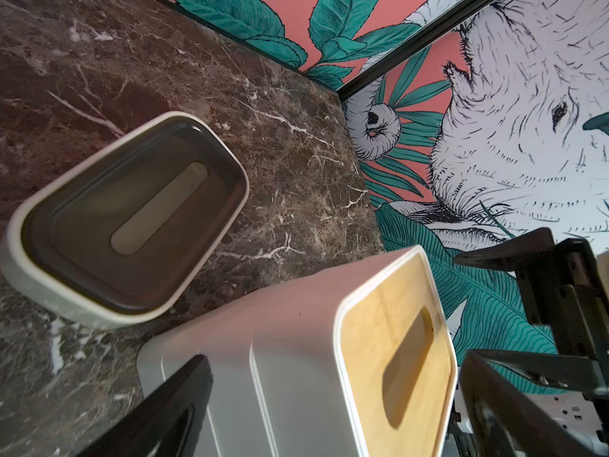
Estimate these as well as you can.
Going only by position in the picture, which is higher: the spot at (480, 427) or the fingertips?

The fingertips

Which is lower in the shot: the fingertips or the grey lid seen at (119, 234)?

The fingertips

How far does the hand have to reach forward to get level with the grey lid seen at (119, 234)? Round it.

5 in

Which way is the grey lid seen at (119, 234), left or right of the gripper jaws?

Left

